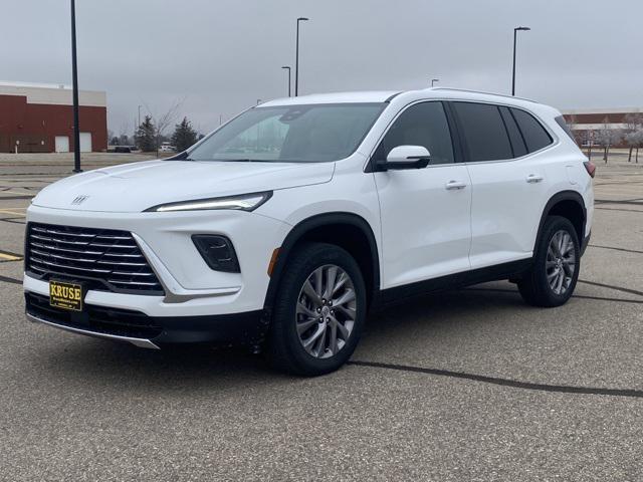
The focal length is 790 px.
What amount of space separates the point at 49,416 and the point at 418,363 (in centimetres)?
232

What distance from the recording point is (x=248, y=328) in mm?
4402

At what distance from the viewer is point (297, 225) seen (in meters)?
4.58

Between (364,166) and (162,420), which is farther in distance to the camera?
(364,166)

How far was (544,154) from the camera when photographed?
6.89 m

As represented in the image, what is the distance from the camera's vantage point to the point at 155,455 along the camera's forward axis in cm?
368

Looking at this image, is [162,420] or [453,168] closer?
[162,420]

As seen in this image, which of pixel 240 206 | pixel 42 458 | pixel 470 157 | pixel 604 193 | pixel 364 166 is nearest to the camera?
pixel 42 458

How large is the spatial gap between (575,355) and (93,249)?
127 inches

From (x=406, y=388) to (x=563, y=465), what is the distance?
1238 millimetres

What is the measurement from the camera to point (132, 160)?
2013 inches

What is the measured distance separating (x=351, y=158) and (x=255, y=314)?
130 centimetres

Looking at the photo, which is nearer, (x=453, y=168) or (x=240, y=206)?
(x=240, y=206)

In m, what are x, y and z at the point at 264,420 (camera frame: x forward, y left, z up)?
(4.13, 0.30, -0.94)

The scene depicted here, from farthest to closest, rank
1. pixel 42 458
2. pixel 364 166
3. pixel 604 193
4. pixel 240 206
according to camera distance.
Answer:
pixel 604 193, pixel 364 166, pixel 240 206, pixel 42 458

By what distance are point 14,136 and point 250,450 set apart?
3181 inches

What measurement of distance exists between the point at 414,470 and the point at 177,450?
3.69 feet

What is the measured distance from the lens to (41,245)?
15.5 feet

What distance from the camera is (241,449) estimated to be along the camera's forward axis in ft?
12.3

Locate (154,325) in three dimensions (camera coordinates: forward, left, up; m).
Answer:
(4.27, 0.91, -0.46)

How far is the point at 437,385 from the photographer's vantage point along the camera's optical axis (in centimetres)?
473

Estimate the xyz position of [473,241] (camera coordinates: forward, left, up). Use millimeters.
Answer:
(5930, -1148, -4)

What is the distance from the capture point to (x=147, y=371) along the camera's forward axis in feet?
16.4
